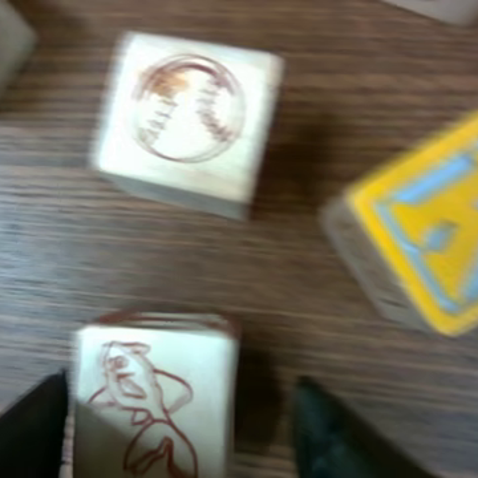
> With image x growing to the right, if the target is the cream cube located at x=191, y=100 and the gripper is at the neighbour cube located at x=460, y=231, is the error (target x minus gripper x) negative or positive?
Negative.
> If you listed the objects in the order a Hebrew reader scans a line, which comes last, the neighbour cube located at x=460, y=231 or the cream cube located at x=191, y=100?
The cream cube.
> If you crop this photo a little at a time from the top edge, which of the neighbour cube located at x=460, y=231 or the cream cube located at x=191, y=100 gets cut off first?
The cream cube.
